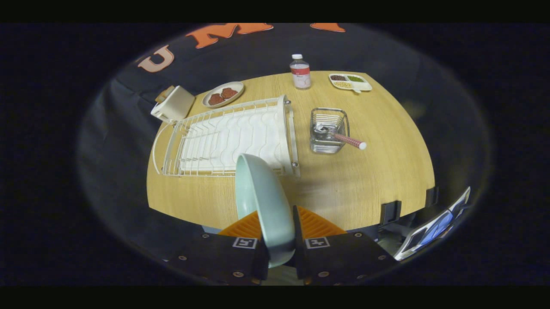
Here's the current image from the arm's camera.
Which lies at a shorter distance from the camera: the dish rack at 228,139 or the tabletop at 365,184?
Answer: It looks like the tabletop is nearer.
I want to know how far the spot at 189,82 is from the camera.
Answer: Close to 555 mm.
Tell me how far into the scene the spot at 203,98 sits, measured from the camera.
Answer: That's 546 mm.
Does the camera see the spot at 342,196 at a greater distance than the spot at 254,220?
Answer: Yes.
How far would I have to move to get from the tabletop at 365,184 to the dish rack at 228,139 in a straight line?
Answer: Around 428 mm.
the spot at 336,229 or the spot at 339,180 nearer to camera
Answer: The closer one is the spot at 336,229.
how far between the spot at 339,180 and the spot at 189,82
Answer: approx 899 mm
